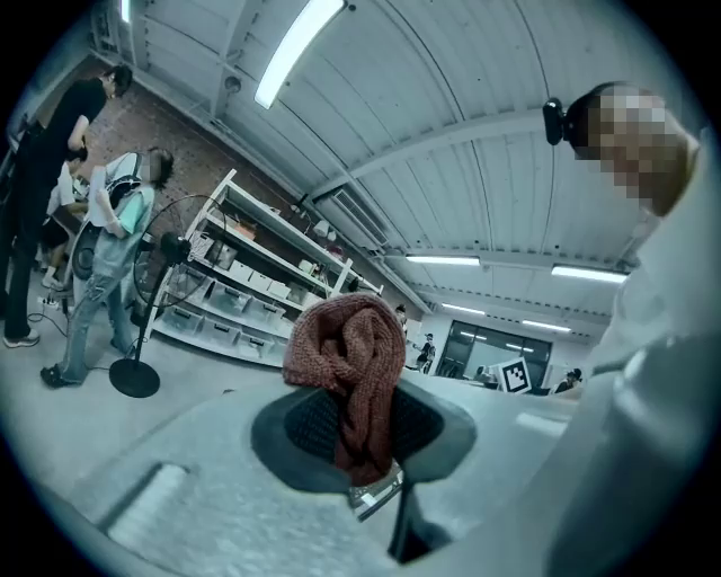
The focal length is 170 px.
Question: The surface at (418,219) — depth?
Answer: approx. 8 ft

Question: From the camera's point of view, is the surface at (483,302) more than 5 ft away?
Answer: yes

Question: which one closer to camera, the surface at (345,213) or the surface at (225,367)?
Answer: the surface at (225,367)

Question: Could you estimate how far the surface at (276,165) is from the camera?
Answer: approx. 8 ft

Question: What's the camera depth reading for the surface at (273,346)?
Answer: approx. 6 ft

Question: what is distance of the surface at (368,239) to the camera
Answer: approx. 10 ft

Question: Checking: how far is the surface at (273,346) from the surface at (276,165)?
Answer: approx. 9 ft

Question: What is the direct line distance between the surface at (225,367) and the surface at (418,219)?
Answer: approx. 11 ft

